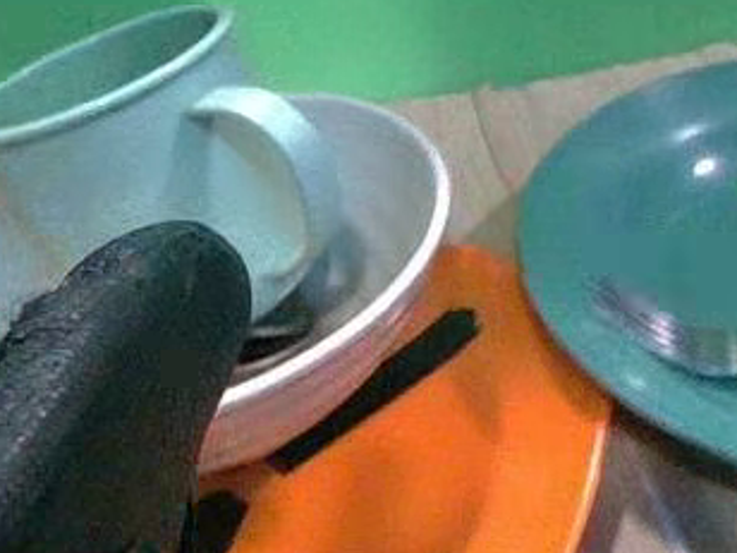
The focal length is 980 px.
### I want to know how far the white bowl at pixel (350, 271) is from the camera. Reply in plain English.
The photo places the white bowl at pixel (350, 271) at a depth of 29.4 cm.

### What is the Euclidean distance between the surface at (723, 458) and the pale green mug at pixel (135, 152)? Reply in plain English.
The actual distance between the surface at (723, 458) and the pale green mug at pixel (135, 152) is close to 16.2 cm.

### I'm trying to tell which is farther from the camera, the surface at (632, 113) or the surface at (161, 142). Reply in plain English.
Depth comparison of the surface at (632, 113) and the surface at (161, 142): the farther is the surface at (632, 113).

### Estimate how far from the lens the pale green mug at pixel (135, 152) is. Reply in plain English.
The pale green mug at pixel (135, 152) sits 24.4 cm from the camera.

### Need depth of the surface at (723, 458) from the camera. Reply in plain English.
The distance between the camera and the surface at (723, 458) comes out to 23.7 cm.

### Tell me how far it is between the surface at (419, 472) and the white bowl at pixel (350, 271). Reply in plain English.
Straight-line distance, the surface at (419, 472) to the white bowl at pixel (350, 271): 6.2 cm.

### How far do you reckon the surface at (632, 113) is from the surface at (525, 338)? Reply in plain English.
Straight-line distance, the surface at (632, 113) to the surface at (525, 338): 11.3 cm.

